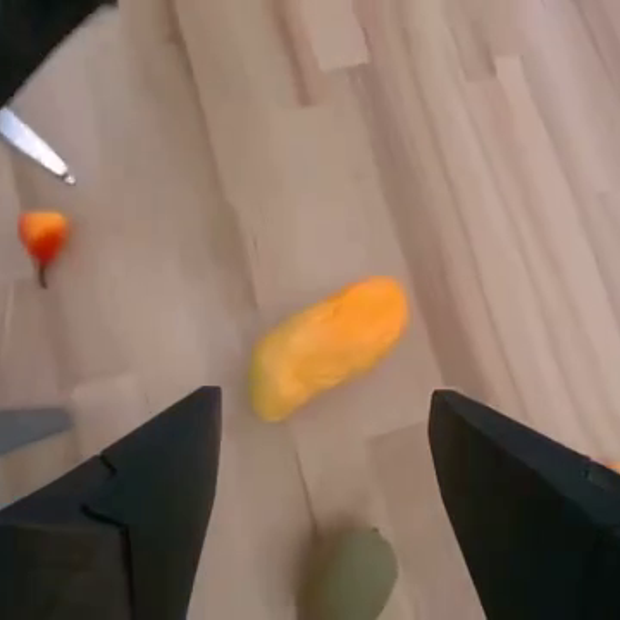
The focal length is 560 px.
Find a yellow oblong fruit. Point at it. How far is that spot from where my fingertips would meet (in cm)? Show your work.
Where the fingertips would meet: at (339, 408), depth ≈ 10.9 cm
Yellow oblong fruit: at (329, 343), depth ≈ 34.0 cm
Forward = object depth - fingertip depth = 34.0 - 10.9 = 23.1 cm
Right of the fingertips ≈ 1.6 cm
Down from the fingertips ≈ 0.0 cm
Distance = sqrt(forward^2 + right^2 + down^2) = sqrt(23.1^2 + 1.6^2 + 0.0^2) = 23.2 cm
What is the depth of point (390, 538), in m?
0.370
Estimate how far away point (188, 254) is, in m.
0.389
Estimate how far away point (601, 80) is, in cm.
44.6
